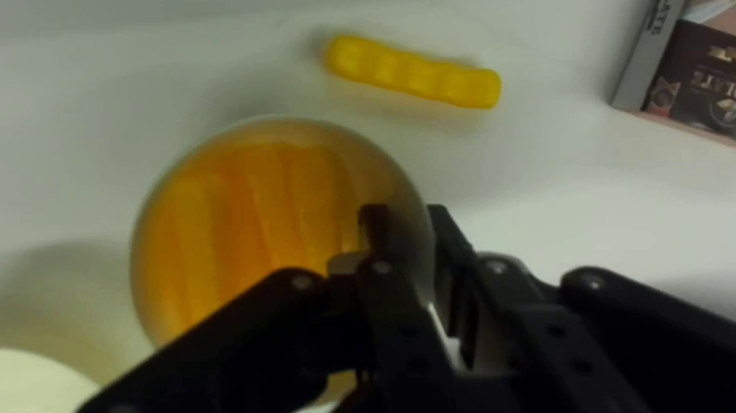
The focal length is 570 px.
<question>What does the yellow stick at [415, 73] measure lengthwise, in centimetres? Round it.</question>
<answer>~5 centimetres.</answer>
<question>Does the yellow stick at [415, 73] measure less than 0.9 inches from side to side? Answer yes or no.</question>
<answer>Yes.</answer>
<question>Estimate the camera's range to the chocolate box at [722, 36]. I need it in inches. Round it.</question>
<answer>~6 inches.</answer>
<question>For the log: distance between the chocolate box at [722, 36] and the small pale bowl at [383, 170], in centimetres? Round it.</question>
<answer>~10 centimetres.</answer>
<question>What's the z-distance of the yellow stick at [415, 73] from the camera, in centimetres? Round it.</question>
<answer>~17 centimetres.</answer>
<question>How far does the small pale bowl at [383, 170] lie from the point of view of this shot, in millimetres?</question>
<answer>~168 millimetres.</answer>
